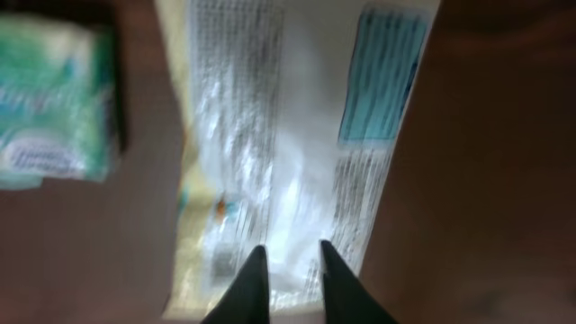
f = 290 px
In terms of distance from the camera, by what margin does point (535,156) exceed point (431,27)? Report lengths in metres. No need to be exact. 0.03
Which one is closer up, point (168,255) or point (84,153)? point (84,153)
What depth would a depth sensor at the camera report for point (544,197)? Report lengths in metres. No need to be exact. 0.20
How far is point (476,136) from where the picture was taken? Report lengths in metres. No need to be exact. 0.18
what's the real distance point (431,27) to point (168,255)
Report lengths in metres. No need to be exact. 0.22
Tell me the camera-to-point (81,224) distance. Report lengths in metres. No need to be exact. 0.20
